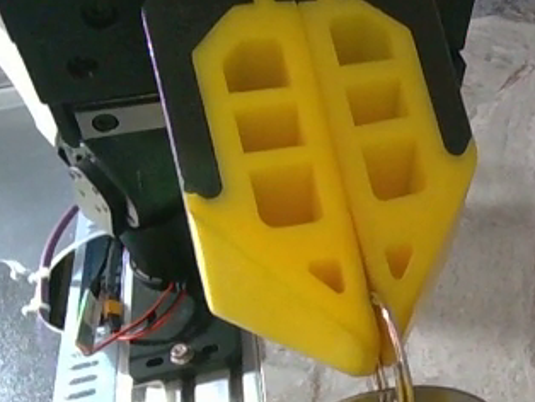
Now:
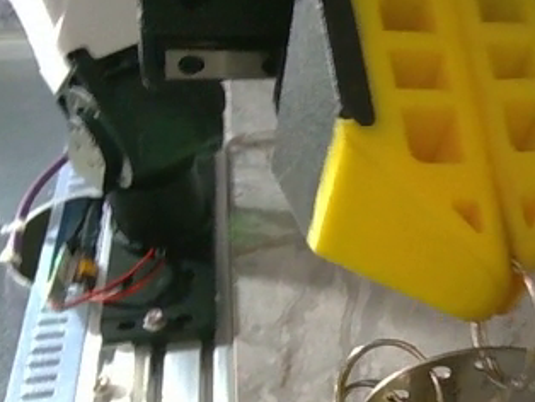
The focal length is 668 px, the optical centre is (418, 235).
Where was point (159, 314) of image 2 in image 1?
[184, 347]
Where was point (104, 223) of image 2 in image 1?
[125, 260]
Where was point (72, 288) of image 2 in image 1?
[100, 330]
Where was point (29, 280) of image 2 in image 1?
[59, 325]
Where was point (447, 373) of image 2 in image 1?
moved
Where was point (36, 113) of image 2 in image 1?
[52, 156]
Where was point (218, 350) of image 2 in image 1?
[247, 376]
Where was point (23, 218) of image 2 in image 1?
[47, 265]
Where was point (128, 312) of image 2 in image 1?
[155, 348]
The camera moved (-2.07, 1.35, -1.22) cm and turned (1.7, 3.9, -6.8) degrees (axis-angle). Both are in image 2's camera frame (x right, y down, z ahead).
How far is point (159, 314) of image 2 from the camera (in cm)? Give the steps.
Match in image 1: (184, 347)
Lens distortion: small
With the camera's turn undone = (184, 347) rotated by (-1.7, -3.9, 6.8) degrees = (117, 339)
Parallax in x = 117 - 159 = -42 px
Pixels from centre = 117 - 418 = -301 px
Depth = (focal length · move right - pixels from centre · move ahead) / parallax = (668 · (-2.07) - (-301) · (-1.22)) / (-42) = (-1382.76 - 367.22) / (-42) = -1749.98 / (-42) = 41.7 cm
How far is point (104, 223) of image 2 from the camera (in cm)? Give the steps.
Match in image 1: (125, 260)
Lens distortion: small
With the camera's turn undone = (125, 260) rotated by (-1.7, -3.9, 6.8) degrees = (67, 242)
Parallax in x = 67 - 104 = -37 px
Pixels from centre = 67 - 418 = -351 px
Depth = (focal length · move right - pixels from centre · move ahead) / parallax = (668 · (-2.07) - (-351) · (-1.22)) / (-37) = (-1382.76 - 428.22) / (-37) = -1810.98 / (-37) = 48.9 cm
